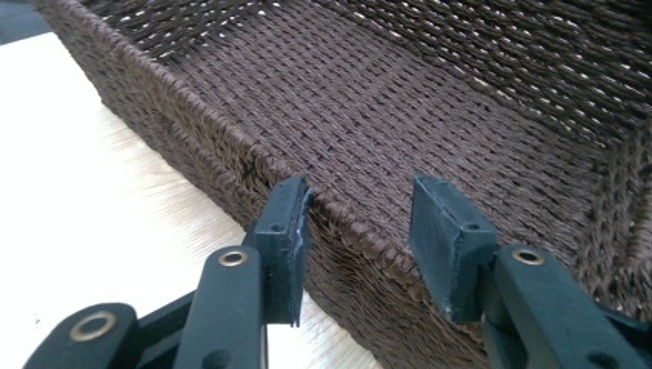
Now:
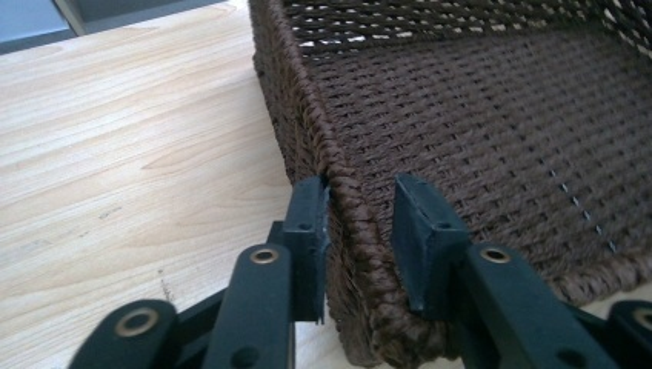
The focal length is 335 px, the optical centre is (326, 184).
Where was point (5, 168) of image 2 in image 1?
out of view
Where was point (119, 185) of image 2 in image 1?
out of view
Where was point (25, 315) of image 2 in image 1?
out of view
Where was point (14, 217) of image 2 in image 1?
out of view
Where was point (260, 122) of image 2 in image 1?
[116, 134]
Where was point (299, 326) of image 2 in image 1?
hidden
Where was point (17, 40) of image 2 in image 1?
out of view
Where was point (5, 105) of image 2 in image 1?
out of view
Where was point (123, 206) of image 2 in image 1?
out of view
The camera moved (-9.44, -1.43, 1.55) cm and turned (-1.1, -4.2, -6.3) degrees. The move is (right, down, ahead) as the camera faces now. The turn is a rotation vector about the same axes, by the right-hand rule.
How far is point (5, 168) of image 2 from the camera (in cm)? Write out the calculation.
Match in image 1: out of view, so can't triangulate
Depth ≈ 23.3 cm
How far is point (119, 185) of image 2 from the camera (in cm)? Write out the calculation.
Match in image 1: out of view, so can't triangulate
Depth ≈ 23.0 cm
